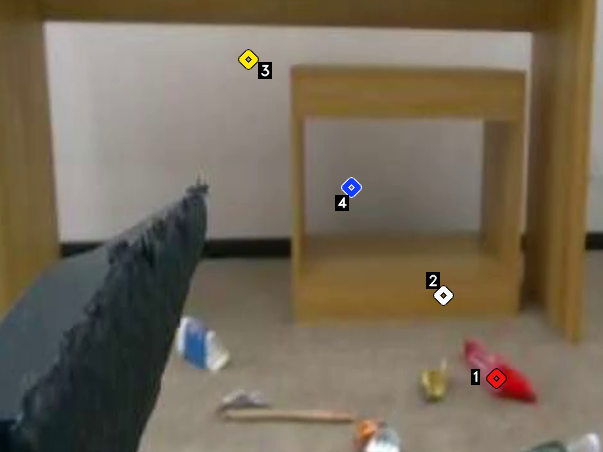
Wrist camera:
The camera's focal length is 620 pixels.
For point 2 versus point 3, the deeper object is point 3.
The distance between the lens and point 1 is 3.9 feet.
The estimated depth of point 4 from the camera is 6.5 feet.
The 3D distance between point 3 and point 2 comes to 2.8 feet.
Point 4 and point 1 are 2.9 feet apart.
